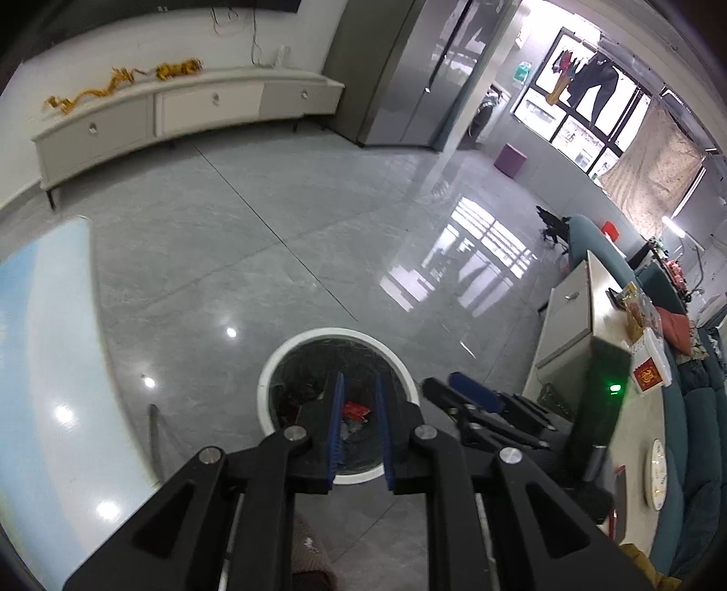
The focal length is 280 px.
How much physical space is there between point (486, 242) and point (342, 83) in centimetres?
138.6

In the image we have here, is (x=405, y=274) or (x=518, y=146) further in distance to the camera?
(x=518, y=146)

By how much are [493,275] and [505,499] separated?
133.0 centimetres

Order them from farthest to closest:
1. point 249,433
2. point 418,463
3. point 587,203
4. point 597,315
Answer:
point 587,203
point 597,315
point 249,433
point 418,463

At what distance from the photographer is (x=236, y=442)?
51.6 centimetres

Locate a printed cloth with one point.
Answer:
(41,364)

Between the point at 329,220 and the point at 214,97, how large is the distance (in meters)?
0.920

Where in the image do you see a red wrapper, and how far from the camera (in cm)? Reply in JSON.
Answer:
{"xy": [355, 410], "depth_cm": 54.0}

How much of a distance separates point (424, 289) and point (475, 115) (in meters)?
2.457

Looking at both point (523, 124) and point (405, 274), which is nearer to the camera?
point (405, 274)

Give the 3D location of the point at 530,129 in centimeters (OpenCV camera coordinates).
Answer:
(210.4, -217.6, 244.1)

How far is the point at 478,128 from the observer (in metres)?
2.466

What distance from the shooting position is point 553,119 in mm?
2200

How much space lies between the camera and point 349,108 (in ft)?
4.906

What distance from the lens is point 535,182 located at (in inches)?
108.17

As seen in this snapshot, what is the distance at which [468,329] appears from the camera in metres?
0.950

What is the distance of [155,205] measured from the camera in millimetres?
815

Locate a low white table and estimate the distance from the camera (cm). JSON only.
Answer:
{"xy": [591, 318], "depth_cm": 59.1}

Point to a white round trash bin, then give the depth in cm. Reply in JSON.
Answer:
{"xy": [273, 378], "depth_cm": 38.4}

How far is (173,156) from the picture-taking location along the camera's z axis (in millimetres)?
1021

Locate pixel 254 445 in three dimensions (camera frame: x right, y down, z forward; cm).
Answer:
(-23.0, 30.4, 52.6)
